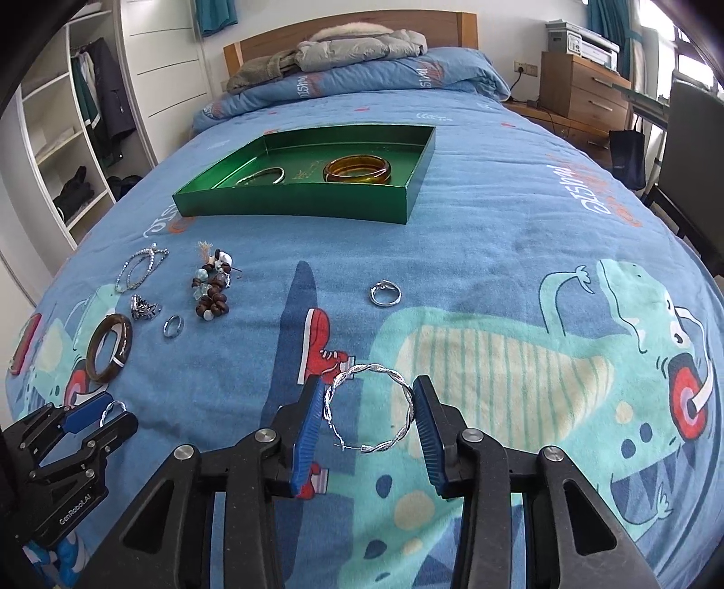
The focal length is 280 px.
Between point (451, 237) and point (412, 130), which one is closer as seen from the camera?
point (451, 237)

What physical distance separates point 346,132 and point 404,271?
310 mm

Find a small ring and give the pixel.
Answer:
[385,293]

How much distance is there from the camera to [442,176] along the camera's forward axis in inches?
11.12

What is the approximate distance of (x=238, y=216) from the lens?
0.27m

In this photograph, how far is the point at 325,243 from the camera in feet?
0.70

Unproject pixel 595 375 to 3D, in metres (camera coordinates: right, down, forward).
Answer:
(0.135, 0.039, 0.121)

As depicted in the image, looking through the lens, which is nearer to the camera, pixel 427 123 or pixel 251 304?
pixel 251 304

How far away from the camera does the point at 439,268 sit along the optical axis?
0.19m

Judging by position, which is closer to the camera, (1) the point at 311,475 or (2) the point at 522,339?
(1) the point at 311,475

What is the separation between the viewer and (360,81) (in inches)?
36.34

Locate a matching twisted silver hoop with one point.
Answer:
(383, 372)

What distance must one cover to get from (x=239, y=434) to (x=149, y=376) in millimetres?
102

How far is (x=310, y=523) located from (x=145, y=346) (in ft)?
0.62

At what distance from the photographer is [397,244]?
20.5 centimetres

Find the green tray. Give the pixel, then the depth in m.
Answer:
[290, 206], 0.242 m

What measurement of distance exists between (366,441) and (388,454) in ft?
0.04

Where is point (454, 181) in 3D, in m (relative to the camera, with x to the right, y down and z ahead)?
(0.093, -0.138, 0.272)

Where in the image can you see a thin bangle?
[261, 173]

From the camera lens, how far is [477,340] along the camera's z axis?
0.15 meters

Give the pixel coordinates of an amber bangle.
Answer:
[358,170]

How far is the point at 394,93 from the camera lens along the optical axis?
33.10 inches
